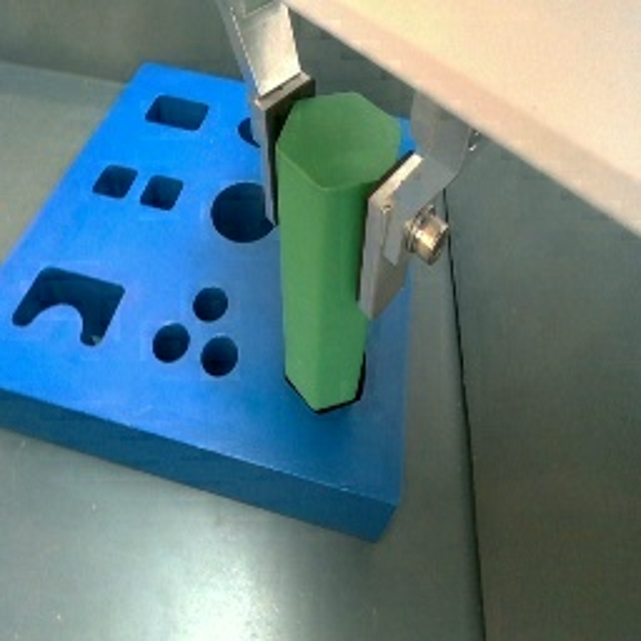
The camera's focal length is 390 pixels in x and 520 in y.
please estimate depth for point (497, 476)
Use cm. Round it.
21
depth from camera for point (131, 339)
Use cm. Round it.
20
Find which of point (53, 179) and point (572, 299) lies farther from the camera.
point (53, 179)
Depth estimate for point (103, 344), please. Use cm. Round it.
20
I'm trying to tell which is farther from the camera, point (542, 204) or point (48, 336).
point (542, 204)
